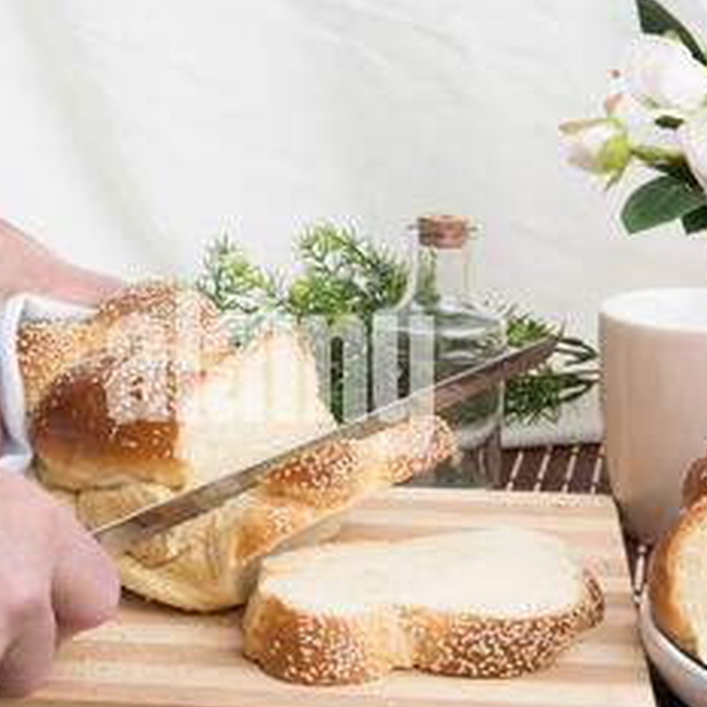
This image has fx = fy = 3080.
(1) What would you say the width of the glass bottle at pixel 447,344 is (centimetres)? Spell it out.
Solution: Five centimetres.
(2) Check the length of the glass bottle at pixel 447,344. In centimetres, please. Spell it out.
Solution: Twelve centimetres.
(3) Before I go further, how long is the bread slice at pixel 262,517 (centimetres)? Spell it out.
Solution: Fourteen centimetres.
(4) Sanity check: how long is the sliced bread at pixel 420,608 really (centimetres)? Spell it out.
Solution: Thirteen centimetres.
